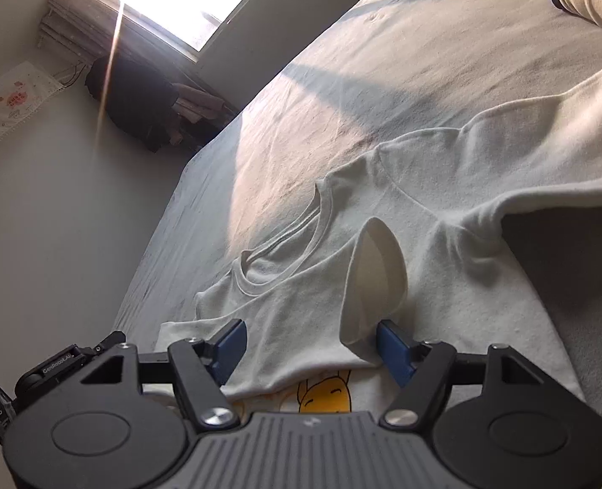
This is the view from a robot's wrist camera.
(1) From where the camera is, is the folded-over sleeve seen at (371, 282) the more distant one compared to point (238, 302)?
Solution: No
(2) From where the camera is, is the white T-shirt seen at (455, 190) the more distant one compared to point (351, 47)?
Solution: No
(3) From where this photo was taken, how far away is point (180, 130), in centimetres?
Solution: 234.4
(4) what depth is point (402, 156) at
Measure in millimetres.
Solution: 232
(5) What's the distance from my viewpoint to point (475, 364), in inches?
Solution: 3.3
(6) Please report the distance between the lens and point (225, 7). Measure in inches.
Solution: 75.0
